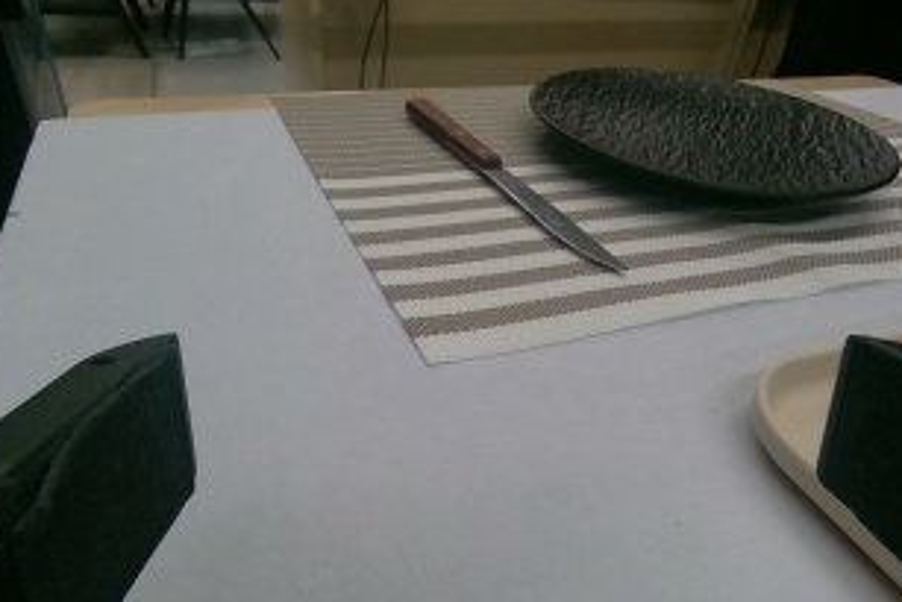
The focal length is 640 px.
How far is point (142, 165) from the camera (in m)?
0.319
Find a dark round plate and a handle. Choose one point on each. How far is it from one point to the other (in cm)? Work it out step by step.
Dark round plate: pixel (724, 136), depth ~ 39.9 cm
Handle: pixel (427, 115), depth ~ 38.2 cm
Difference in the image plane ~ 18.6 cm
Depth difference = 39.9 - 38.2 = 1.7 cm
Total distance = sqrt(difference in the image plane**2 + depth difference**2) = sqrt(18.6**2 + 1.7**2) = 18.7 cm
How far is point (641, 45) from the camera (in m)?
1.788
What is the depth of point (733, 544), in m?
0.165
